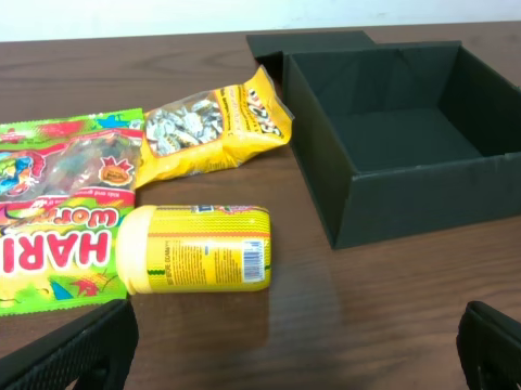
State the distance between the gripper fingertips and the yellow packet at 228,124. (Unit: millimeters)
256
